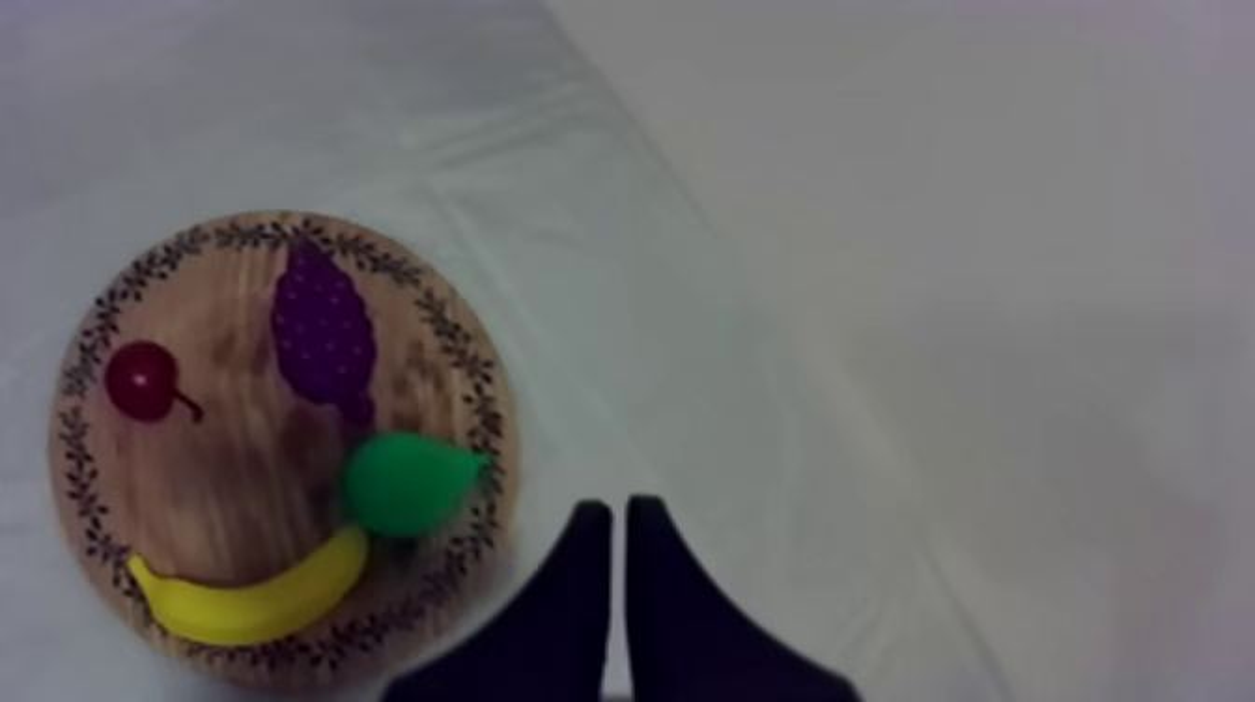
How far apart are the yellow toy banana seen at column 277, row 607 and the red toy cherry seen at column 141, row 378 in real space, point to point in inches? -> Approx. 6.0 inches.
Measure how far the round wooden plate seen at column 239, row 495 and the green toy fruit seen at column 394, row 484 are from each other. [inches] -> Approx. 4.1 inches.
